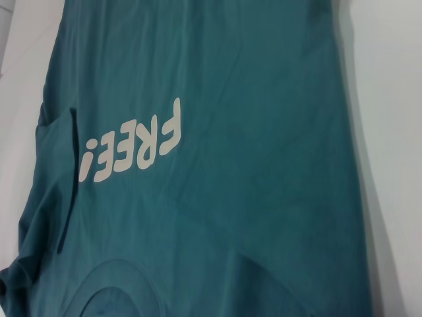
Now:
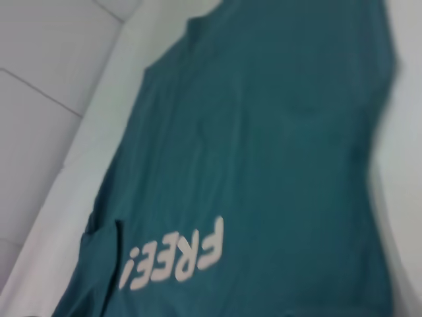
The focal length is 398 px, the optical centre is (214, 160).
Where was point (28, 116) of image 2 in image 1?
out of view
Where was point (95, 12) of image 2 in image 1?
out of view
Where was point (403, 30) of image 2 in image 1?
out of view
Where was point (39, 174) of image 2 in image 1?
out of view
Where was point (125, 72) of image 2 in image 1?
out of view
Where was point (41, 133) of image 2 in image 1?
out of view
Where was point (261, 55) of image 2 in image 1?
out of view
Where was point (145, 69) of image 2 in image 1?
out of view
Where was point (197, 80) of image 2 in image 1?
out of view
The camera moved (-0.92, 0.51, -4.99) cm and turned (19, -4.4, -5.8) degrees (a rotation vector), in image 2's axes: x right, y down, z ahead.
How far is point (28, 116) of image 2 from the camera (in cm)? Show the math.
Same point in image 1: out of view, so can't triangulate
Depth: about 108.2 cm
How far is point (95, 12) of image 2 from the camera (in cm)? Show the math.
Same point in image 1: out of view, so can't triangulate
Depth: about 131.6 cm
